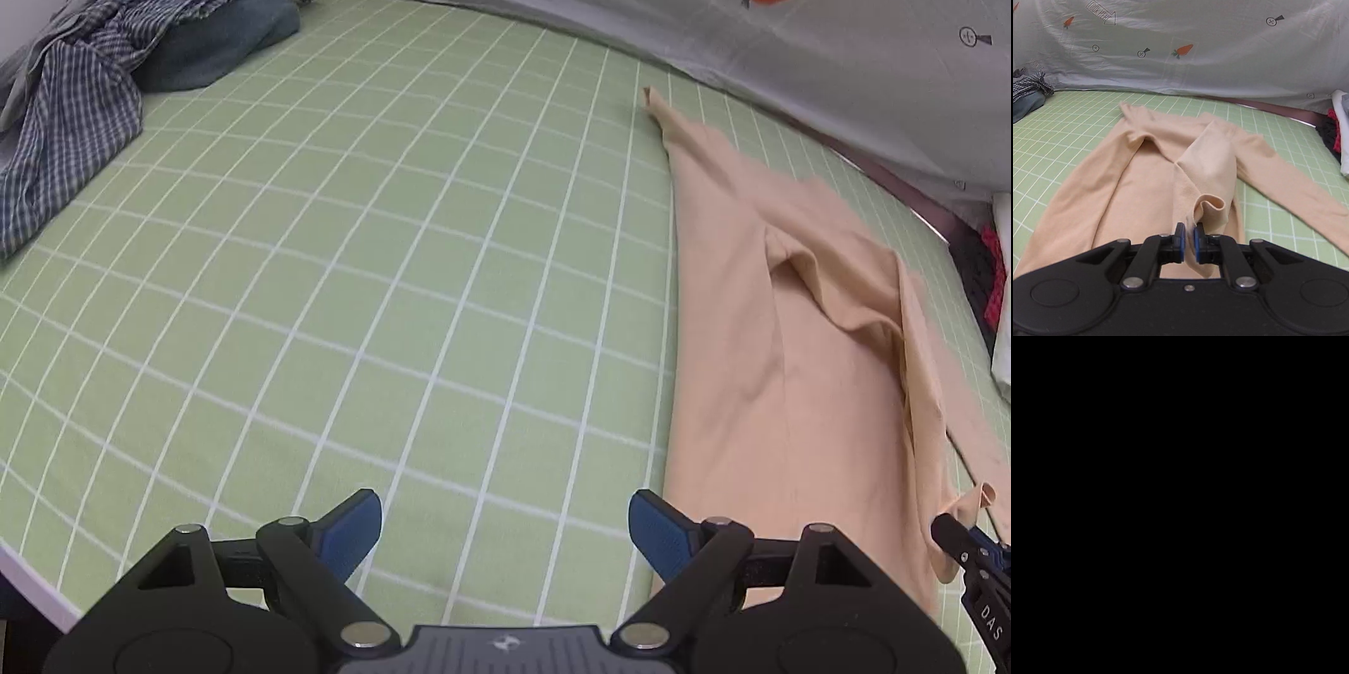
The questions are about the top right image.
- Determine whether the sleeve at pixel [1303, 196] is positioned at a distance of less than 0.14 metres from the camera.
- no
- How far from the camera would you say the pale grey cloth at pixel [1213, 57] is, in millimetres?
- ~494 millimetres
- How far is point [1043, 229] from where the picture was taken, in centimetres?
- ~18.8 centimetres
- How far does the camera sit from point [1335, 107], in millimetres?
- ~422 millimetres
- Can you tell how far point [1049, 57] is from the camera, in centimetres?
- ~60.5 centimetres
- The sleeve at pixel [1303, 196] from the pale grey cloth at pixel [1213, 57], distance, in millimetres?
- ~448 millimetres
